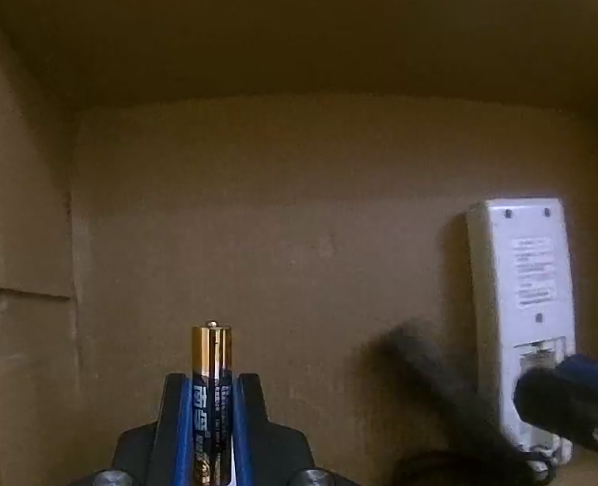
Quick one: depth of point 223,437?
A) 4.2 inches
B) 6.0 inches

A

Guess how far point 414,228 is from the lens.
A) 4.7 inches
B) 14.1 inches
C) 8.2 inches

C

What distance separates point 414,228 from point 24,271?
A) 11.0 inches
B) 6.1 inches
C) 19.8 inches

B

Please compute the straight-line distance between point 9,272 and point 223,437.
A) 0.5 inches
B) 1.7 inches
C) 1.0 inches
D) 2.9 inches

D

Guess how far point 191,150 is from the lens.
A) 14.3 inches
B) 7.7 inches
C) 4.1 inches
D) 26.8 inches

B

